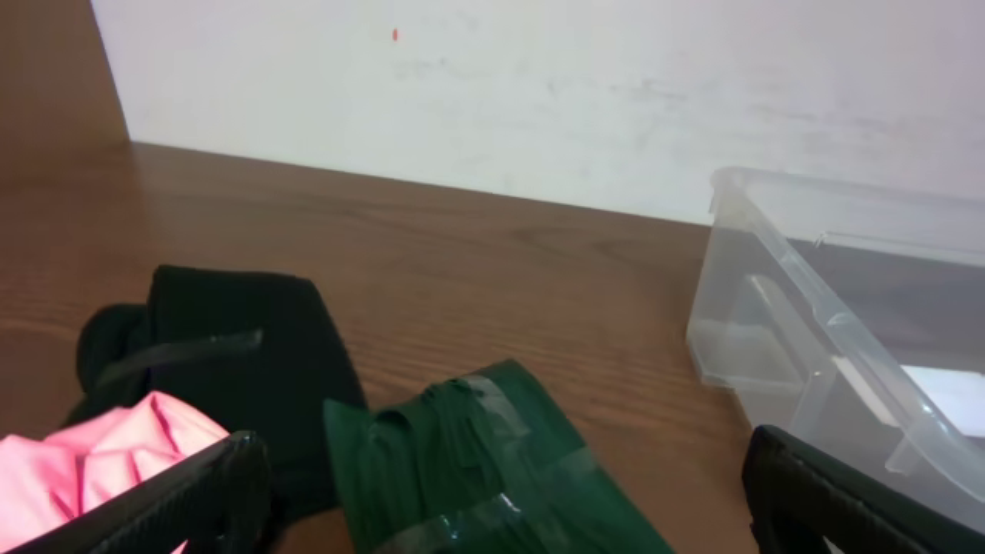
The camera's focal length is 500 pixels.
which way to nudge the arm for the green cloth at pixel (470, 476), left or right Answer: left
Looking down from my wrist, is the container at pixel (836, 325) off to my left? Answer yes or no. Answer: no
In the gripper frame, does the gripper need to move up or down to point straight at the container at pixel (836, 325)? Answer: down
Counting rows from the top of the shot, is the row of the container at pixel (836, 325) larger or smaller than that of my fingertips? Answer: smaller
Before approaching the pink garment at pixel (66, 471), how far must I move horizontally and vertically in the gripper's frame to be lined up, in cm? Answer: left 16.4 centimetres / down 7.8 centimetres
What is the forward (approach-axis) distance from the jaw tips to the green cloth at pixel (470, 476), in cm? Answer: around 8.9 centimetres
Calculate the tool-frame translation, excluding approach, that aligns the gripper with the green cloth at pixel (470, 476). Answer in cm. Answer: left 1.1 centimetres / down 10.4 centimetres
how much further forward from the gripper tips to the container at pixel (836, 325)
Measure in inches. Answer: around 4.1 inches
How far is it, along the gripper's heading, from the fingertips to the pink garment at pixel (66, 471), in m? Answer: around 0.066 metres
